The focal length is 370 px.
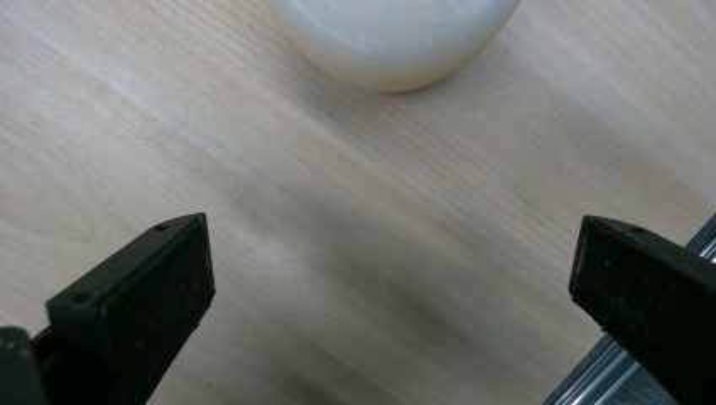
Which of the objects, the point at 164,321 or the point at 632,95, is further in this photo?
the point at 632,95

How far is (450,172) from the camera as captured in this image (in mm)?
120

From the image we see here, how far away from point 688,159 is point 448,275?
0.085m

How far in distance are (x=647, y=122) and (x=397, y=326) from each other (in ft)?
0.344

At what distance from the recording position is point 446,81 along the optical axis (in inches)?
4.51

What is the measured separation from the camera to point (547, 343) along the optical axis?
0.425ft

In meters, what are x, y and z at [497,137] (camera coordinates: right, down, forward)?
(0.045, -0.021, 0.117)

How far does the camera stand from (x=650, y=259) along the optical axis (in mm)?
67

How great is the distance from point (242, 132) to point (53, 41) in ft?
0.216

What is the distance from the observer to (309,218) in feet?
0.406

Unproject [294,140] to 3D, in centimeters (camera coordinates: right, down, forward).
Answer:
(-2.0, -2.0, 11.9)

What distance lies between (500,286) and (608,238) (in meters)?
0.055

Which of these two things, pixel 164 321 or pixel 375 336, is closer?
pixel 164 321

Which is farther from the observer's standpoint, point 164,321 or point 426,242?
point 426,242

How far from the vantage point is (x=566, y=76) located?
0.371ft

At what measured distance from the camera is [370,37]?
0.254ft

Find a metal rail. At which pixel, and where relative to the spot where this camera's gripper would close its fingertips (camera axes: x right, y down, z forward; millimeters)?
[608, 372], offset (81, 54, 18)

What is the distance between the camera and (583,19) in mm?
110
